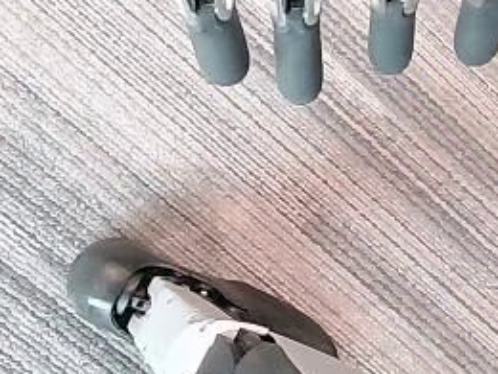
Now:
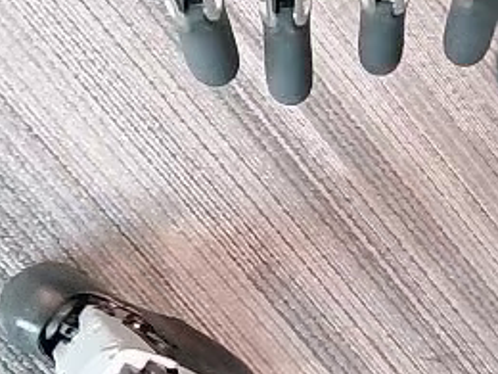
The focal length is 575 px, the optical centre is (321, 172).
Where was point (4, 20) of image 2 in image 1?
[9, 4]
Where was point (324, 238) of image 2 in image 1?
[372, 181]
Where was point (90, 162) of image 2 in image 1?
[125, 138]
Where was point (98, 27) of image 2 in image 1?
out of view
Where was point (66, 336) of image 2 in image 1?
[138, 310]
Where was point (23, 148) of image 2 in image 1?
[56, 134]
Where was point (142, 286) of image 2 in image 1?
[199, 255]
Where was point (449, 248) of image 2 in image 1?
out of view
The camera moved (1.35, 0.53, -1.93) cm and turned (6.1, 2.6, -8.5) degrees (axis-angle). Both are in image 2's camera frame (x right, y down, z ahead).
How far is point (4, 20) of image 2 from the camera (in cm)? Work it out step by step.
Same point in image 1: (9, 4)
Lens distortion: small
With the camera's turn undone = (9, 4) rotated by (-6.1, -2.6, 8.5) degrees = (8, 20)
Shift in x = 8 - 4 = 4 px, too small to triangulate
Depth ≈ 44.3 cm
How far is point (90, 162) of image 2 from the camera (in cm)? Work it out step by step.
Same point in image 1: (125, 138)
Lens distortion: small
With the camera's turn undone = (125, 138) rotated by (-6.1, -2.6, 8.5) degrees = (99, 168)
Shift in x = 99 - 90 = 9 px, too small to triangulate
Depth ≈ 44.6 cm
